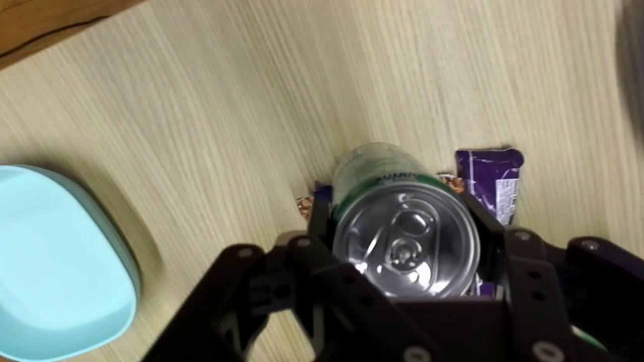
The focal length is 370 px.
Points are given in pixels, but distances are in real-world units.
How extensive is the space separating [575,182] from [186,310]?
0.31 meters

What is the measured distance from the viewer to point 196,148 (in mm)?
306

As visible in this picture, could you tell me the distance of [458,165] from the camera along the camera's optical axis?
0.978 ft

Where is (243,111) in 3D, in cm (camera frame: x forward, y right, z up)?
(29.3, -6.5, 5.5)

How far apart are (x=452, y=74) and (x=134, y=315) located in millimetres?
344

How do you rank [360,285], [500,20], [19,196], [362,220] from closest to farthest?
[360,285] → [362,220] → [500,20] → [19,196]

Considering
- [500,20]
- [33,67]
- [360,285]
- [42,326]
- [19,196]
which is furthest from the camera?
[42,326]

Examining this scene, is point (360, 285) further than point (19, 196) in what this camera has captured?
No

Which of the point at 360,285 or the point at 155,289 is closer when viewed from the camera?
the point at 360,285

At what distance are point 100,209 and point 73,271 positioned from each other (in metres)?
0.08

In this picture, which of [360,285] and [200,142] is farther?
[200,142]

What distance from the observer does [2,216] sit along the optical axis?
1.093 feet

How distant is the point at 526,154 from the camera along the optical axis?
292mm

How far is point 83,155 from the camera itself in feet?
1.03

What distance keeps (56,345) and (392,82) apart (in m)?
0.40

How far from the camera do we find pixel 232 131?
0.983 ft

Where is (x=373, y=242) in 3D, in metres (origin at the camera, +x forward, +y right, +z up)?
(0.139, 0.018, -0.023)

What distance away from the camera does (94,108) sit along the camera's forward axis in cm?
29.9

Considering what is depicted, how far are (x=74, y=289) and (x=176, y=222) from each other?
13.3 cm

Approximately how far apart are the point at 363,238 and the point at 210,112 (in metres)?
0.20

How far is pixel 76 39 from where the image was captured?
0.28 meters

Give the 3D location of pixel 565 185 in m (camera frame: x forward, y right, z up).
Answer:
(0.298, 0.194, -0.004)

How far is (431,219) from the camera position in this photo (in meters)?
0.14
